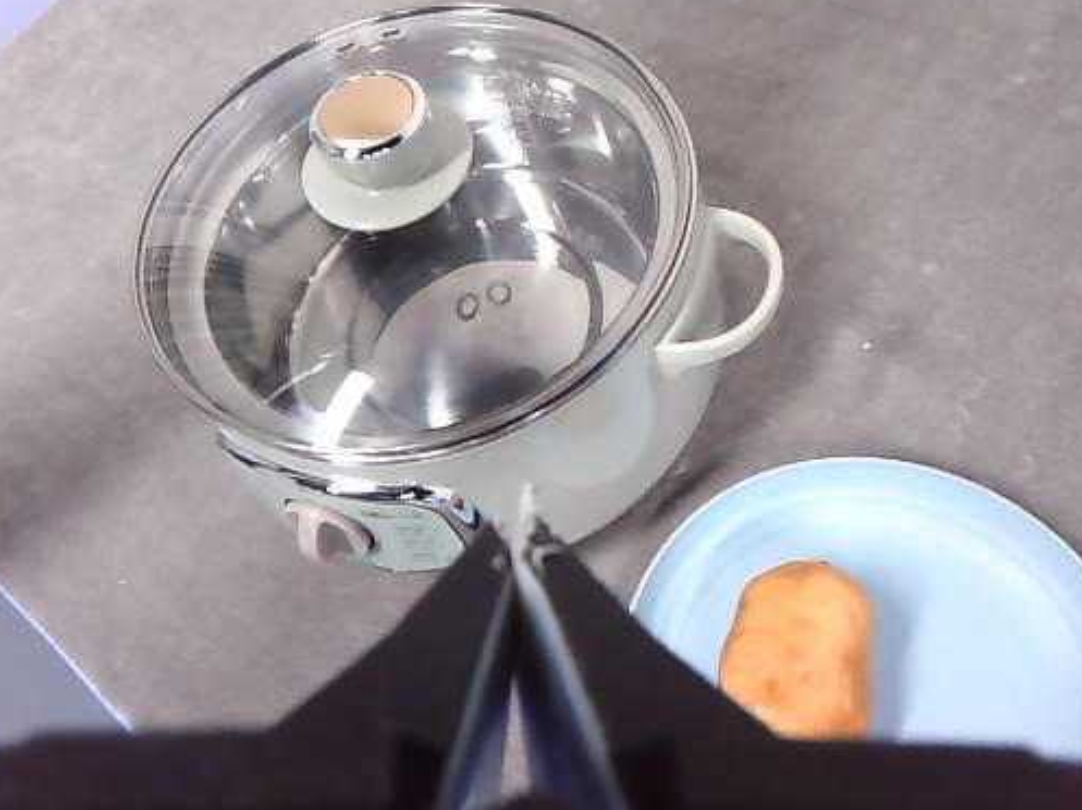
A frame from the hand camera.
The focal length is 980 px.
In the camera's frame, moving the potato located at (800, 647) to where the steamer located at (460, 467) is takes 12.7 centimeters left, 6.7 centimeters up and 0.0 centimeters back.
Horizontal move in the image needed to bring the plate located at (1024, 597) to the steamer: left.
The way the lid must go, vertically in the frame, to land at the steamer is down.
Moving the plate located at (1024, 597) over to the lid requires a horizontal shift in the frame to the left.
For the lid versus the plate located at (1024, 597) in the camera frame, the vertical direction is up.
